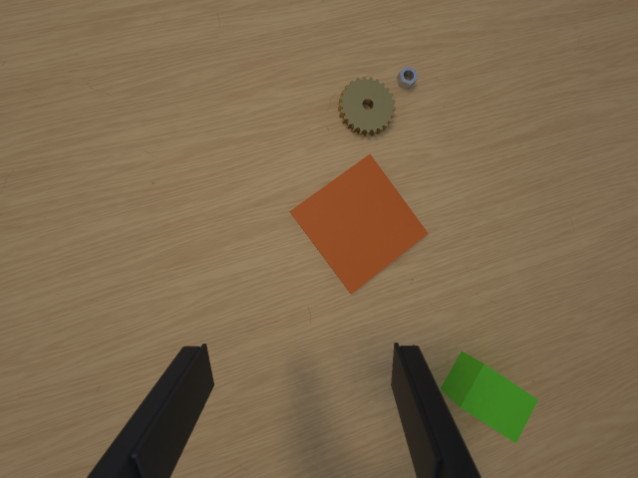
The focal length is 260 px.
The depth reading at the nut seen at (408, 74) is 21 cm.
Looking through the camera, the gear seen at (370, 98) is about 20 cm away.
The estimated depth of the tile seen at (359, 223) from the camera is 20 cm.
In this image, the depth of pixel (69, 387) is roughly 17 cm.
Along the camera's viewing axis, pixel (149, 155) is 19 cm out.
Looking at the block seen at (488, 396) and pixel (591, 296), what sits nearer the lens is the block seen at (488, 396).
